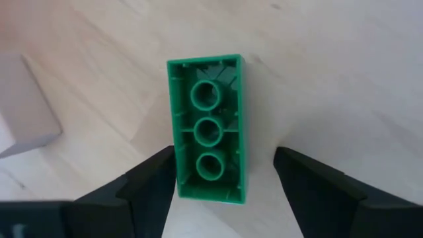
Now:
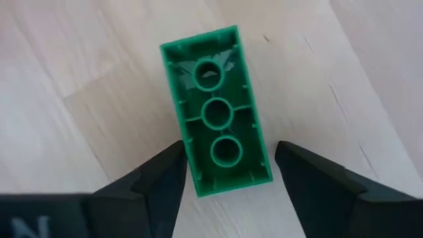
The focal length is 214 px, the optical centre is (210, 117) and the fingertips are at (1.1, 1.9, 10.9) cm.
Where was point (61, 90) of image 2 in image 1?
[126, 136]
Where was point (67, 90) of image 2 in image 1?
[131, 135]
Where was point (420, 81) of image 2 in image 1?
out of view
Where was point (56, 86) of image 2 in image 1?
[122, 134]
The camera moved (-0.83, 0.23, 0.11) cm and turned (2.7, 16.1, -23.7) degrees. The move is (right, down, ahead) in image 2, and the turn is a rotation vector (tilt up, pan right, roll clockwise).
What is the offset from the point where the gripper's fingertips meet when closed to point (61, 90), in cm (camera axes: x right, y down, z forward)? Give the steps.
In image 1: (126, 136)
Lens distortion: small, but there's too little parallax to triangulate reliably
Depth by eye ≈ 10.4 cm
Right of the camera = (x − centre x) × depth / focal length = (61 − 210) × 10.4 / 214 = -7.2 cm
Down from the camera = (y − centre y) × depth / focal length = (90 − 117) × 10.4 / 214 = -1.3 cm
From the fingertips = (right, down, depth) − fingertips = (-7.2, -1.3, 10.4) − (1.1, 1.9, 10.9) = (-8.3, -3.2, -0.5) cm
Would the fingertips close on that exact spot? no
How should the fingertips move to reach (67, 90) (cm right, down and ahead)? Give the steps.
In image 1: (131, 135)
Lens distortion: small
Without the rotation = (131, 135) rotated by (-2.7, -16.1, 23.7) degrees = (51, 96)
Disparity in x = 51 − 67 = -16 px
Pixels from centre = 51 − 210 = -159 px
Depth = (focal length × move right − pixels from centre × move ahead) / disparity = (214 × (-0.83) − (-159) × 0.11) / (-16) = (-177.62 − (-17.49)) / (-16) = -160.13 / (-16) = 10.0 cm
Right of the camera = (x − centre x) × depth / focal length = (67 − 210) × 10.0 / 214 = -6.7 cm
Down from the camera = (y − centre y) × depth / focal length = (90 − 117) × 10.0 / 214 = -1.3 cm
From the fingertips = (right, down, depth) − fingertips = (-6.7, -1.3, 10.0) − (1.1, 1.9, 10.9) = (-7.8, -3.2, -0.9) cm
Would the fingertips close on that exact spot? no
